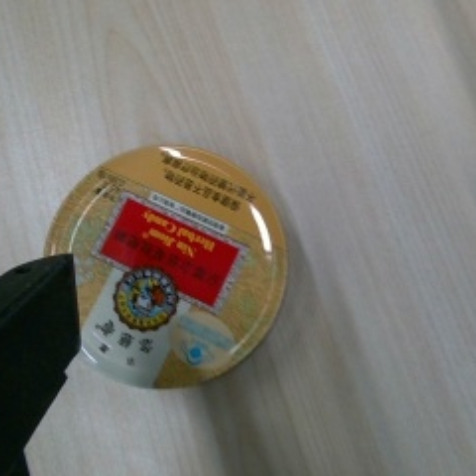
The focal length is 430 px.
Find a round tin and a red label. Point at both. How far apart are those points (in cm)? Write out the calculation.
Round tin: at (167, 225), depth ≈ 12.3 cm
Red label: at (149, 242), depth ≈ 12.2 cm
Difference in the image plane ≈ 0.7 cm
Depth difference = 12.3 - 12.2 = 0.1 cm
Straight-line distance = √(difference in the image plane² + depth difference²) = √(0.7² + 0.1²) = 0.7 cm
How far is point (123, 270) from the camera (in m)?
0.121
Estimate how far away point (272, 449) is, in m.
0.134
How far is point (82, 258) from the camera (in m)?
0.122
